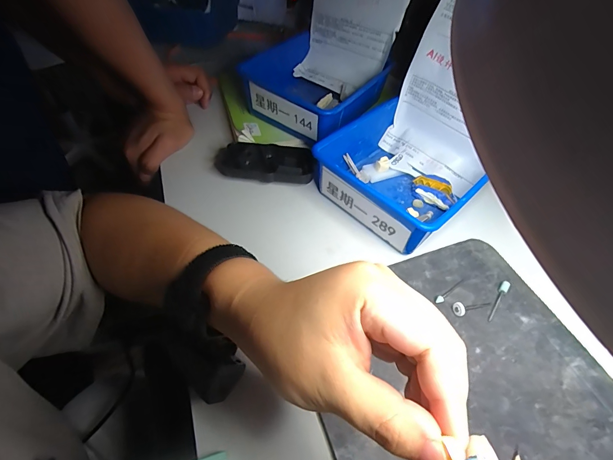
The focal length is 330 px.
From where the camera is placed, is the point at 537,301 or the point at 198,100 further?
the point at 198,100

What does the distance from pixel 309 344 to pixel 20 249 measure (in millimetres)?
245

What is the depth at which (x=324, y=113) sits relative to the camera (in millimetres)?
384

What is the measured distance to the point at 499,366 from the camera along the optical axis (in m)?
0.28

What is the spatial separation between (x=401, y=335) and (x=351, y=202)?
0.23 meters

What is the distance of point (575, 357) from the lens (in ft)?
0.95

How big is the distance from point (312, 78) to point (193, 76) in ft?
0.57

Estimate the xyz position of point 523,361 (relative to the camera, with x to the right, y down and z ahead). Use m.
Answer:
(0.188, 0.114, 0.284)

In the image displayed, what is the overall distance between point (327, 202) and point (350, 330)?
264mm

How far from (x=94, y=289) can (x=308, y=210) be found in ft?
0.79

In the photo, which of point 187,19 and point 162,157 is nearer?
point 162,157

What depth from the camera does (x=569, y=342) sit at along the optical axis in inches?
11.66

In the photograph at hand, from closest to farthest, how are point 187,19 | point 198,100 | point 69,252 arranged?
point 69,252
point 198,100
point 187,19

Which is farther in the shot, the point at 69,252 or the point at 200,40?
the point at 200,40

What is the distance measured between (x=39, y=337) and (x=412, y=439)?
0.31 metres

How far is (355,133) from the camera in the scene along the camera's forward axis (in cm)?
38.5

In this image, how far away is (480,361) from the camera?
282 millimetres

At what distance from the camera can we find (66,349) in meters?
0.33

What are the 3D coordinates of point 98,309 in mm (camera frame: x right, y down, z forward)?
(-196, 75, 308)

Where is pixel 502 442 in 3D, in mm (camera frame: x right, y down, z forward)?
(148, 160, 247)

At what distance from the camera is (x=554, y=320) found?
1.013 feet

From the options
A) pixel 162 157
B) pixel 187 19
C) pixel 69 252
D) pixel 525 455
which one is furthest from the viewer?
pixel 187 19

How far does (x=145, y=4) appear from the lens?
0.55m
